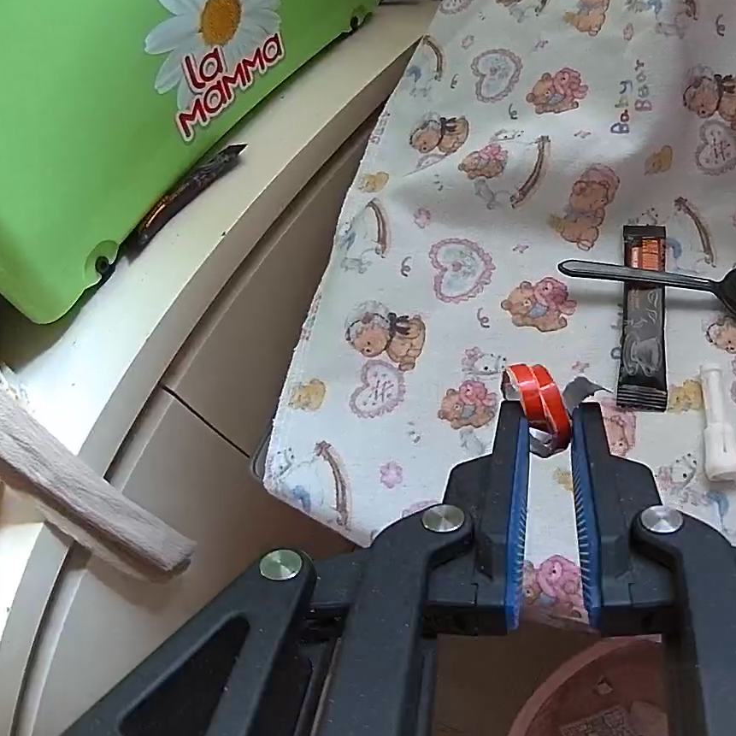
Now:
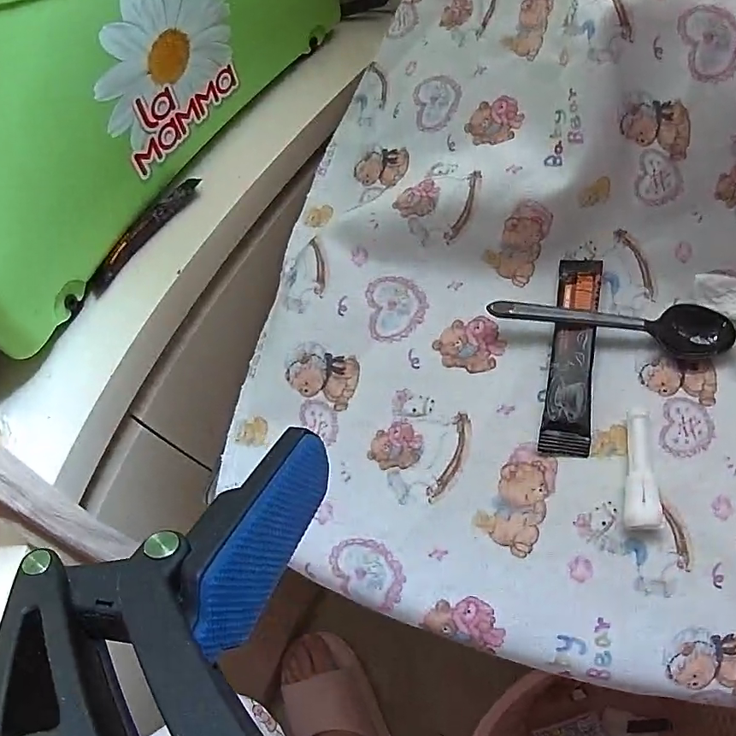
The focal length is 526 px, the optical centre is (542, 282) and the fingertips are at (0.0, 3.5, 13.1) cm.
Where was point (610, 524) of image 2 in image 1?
[691, 476]
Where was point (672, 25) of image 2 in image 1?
[733, 4]
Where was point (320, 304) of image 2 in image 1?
[381, 264]
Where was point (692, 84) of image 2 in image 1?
out of view
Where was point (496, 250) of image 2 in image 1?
[561, 214]
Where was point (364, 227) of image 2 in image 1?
[428, 189]
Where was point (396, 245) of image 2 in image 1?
[460, 208]
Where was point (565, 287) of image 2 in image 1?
[631, 250]
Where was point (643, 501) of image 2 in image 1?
[724, 451]
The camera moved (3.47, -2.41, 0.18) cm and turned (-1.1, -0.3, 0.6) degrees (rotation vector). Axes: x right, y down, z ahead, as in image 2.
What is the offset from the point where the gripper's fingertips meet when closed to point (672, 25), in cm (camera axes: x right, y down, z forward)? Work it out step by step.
In image 1: (733, 4)
Lens distortion: too large to triangulate
Depth ≈ 21.6 cm
Right of the camera ≈ 6.0 cm
Down from the camera ≈ -11.8 cm
From the fingertips = (right, down, depth) - fingertips = (6.0, -11.8, 21.6) - (0.0, 3.5, 13.1) = (6.0, -15.3, 8.5) cm
Between the fingers? no
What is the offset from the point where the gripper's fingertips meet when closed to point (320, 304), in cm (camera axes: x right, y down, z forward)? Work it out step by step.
In image 1: (381, 264)
Lens distortion: too large to triangulate
Depth ≈ 24.9 cm
Right of the camera ≈ -11.2 cm
Down from the camera ≈ 1.1 cm
From the fingertips = (right, down, depth) - fingertips = (-11.2, 1.1, 24.9) - (0.0, 3.5, 13.1) = (-11.2, -2.4, 11.8) cm
Between the fingers? no
